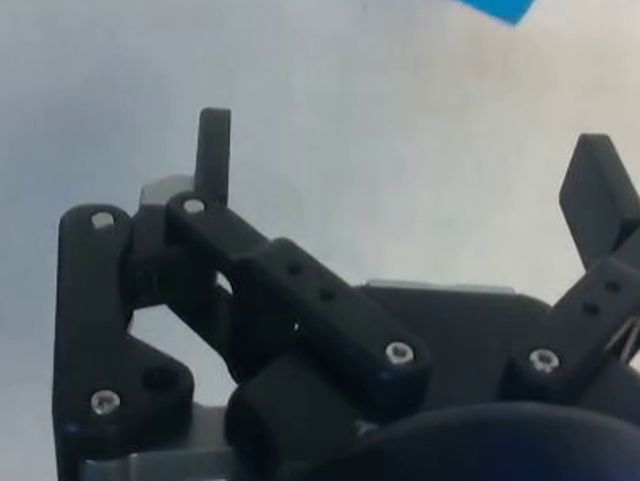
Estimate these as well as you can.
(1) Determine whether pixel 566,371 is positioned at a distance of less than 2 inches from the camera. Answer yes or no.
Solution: No
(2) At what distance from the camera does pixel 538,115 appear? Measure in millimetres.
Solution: Pixel 538,115 sits 347 millimetres from the camera.
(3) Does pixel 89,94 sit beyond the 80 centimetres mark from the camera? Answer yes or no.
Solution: No
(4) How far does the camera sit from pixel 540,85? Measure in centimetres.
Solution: The z-distance from the camera to pixel 540,85 is 33.9 centimetres.
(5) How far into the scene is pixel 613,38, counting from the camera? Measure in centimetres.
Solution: The z-distance from the camera to pixel 613,38 is 32.9 centimetres.
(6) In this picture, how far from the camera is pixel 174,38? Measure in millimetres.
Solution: Relative to the camera, pixel 174,38 sits at a depth of 329 millimetres.
